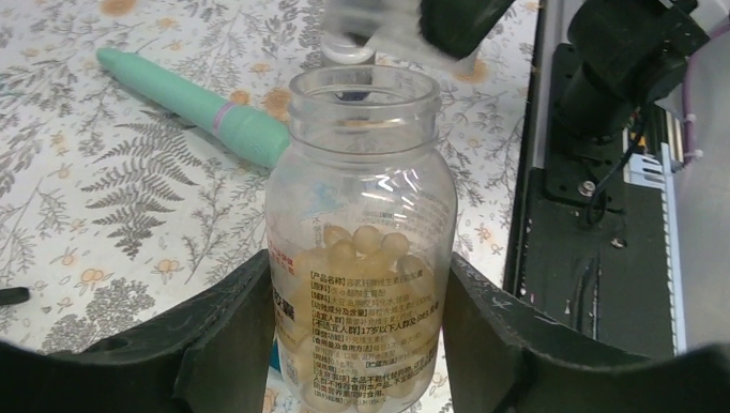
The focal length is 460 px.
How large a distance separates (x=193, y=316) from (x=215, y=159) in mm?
357

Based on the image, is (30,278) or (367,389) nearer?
(367,389)

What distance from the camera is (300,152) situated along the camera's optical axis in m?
0.102

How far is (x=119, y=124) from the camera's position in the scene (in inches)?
17.37

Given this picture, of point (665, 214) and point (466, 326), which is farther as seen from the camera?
point (665, 214)

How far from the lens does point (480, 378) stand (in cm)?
9.5

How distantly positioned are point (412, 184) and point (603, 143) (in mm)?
395

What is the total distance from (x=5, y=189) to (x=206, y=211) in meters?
0.181

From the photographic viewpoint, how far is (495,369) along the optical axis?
3.33 inches

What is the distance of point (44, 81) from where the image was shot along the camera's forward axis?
465mm

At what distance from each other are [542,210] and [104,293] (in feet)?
1.218

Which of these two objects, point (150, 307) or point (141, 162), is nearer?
point (150, 307)

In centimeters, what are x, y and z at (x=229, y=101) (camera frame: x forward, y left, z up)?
(41.4, 12.2, 9.5)

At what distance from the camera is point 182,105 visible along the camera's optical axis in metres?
0.422

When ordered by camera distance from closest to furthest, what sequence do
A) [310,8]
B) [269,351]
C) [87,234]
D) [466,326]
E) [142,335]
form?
[142,335]
[466,326]
[269,351]
[87,234]
[310,8]

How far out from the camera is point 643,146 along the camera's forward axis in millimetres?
446

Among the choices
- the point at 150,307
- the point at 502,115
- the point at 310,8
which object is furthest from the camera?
the point at 310,8

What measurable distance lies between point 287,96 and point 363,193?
1.274 ft

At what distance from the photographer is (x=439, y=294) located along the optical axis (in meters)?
0.120

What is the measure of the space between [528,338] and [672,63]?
0.340m

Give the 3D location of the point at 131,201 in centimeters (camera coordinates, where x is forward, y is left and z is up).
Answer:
(40.2, 20.5, 0.4)

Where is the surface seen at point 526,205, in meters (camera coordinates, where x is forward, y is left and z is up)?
(0.412, -0.144, 0.000)

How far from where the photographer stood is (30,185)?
40.7cm
